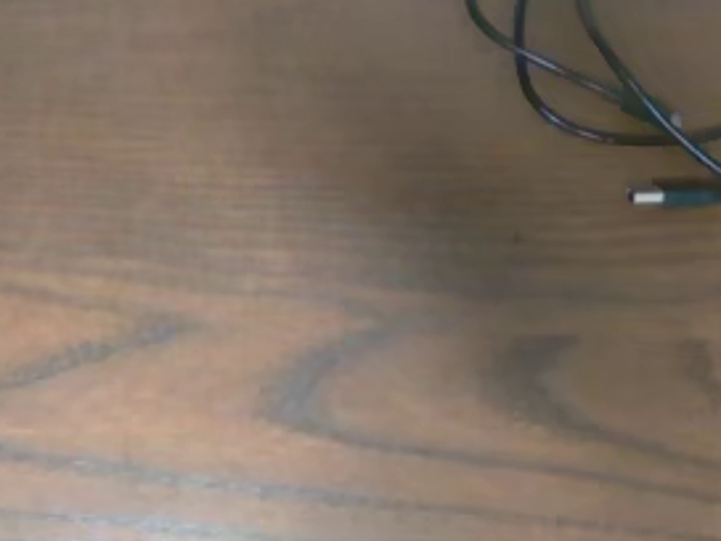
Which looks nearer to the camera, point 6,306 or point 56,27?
point 6,306

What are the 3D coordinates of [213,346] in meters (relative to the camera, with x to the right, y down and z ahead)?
(-0.061, 0.031, 0.353)

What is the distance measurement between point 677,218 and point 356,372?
15.5 cm

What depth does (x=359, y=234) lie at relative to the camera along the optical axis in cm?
36.9

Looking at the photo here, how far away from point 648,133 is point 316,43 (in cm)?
15.3

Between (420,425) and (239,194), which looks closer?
(420,425)

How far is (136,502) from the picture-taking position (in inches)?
13.21

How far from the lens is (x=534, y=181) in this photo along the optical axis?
379 millimetres

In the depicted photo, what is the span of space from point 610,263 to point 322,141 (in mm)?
135

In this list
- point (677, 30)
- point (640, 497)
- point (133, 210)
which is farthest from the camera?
point (677, 30)

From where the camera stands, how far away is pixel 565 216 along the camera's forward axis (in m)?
0.375

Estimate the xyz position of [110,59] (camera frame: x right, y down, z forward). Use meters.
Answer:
(-0.112, -0.094, 0.385)

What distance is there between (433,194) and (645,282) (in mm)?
97

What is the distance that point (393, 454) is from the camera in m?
0.345

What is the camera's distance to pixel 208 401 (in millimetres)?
347

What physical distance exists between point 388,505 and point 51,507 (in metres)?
0.134

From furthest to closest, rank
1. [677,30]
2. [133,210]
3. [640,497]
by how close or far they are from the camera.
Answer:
[677,30]
[133,210]
[640,497]

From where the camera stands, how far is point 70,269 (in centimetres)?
35.9

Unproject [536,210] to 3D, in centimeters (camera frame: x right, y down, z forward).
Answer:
(7.6, -2.5, 37.5)

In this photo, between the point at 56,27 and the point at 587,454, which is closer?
the point at 587,454

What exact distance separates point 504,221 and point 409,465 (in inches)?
4.40

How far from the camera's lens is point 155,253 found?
36.2 cm

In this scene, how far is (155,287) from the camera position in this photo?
0.358 m
